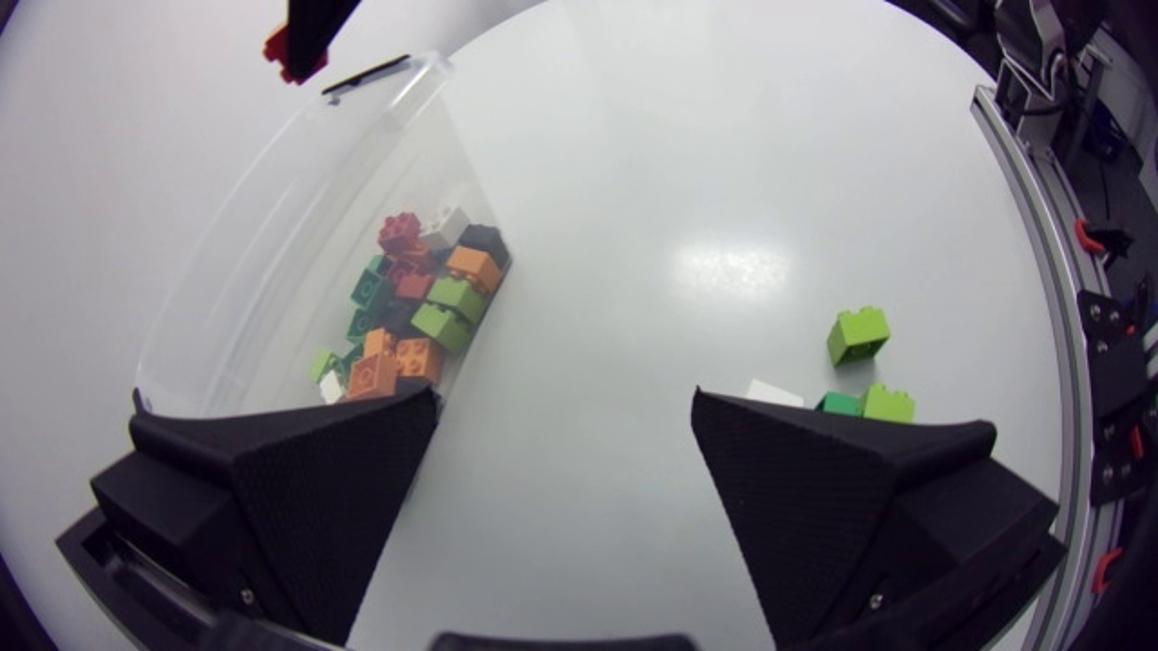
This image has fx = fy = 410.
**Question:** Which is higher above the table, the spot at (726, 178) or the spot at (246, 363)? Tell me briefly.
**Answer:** Of the spot at (726, 178) and the spot at (246, 363), the spot at (246, 363) is higher.

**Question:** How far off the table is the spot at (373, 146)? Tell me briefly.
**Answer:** Measured up from the table, the spot at (373, 146) is at 6.8 in.

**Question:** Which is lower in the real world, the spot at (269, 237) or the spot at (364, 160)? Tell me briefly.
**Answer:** Of the spot at (269, 237) and the spot at (364, 160), the spot at (269, 237) is lower.

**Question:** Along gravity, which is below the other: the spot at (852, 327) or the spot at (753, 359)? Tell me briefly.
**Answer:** Of the spot at (852, 327) and the spot at (753, 359), the spot at (753, 359) is lower.

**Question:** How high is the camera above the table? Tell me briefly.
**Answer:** The lens's height over the table is 9.6 in.

